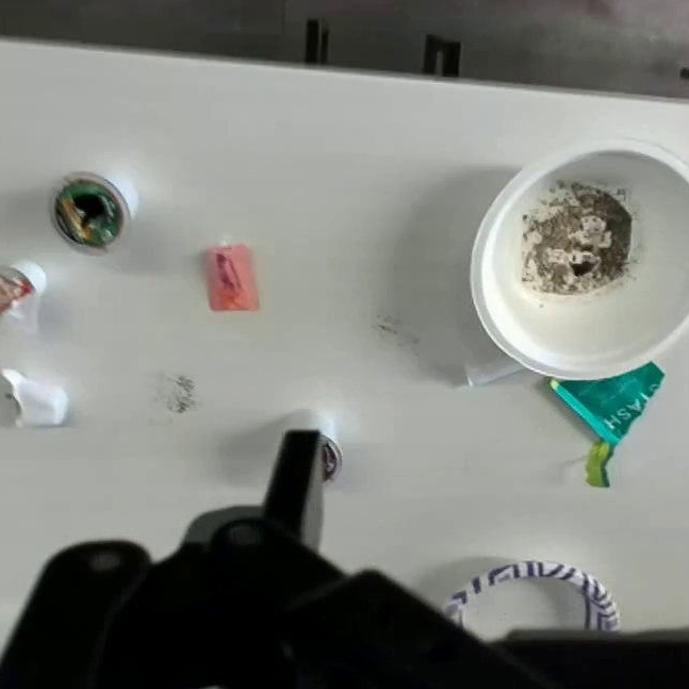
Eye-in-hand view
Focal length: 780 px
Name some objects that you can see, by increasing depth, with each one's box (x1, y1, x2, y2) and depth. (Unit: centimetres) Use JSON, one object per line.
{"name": "small open can", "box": [51, 173, 138, 255], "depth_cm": 46.9}
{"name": "pink packet", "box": [206, 245, 260, 311], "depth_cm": 52.5}
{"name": "green tea packet", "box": [549, 363, 665, 487], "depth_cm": 57.5}
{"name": "purple patterned tape roll", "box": [443, 560, 620, 630], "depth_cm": 62.6}

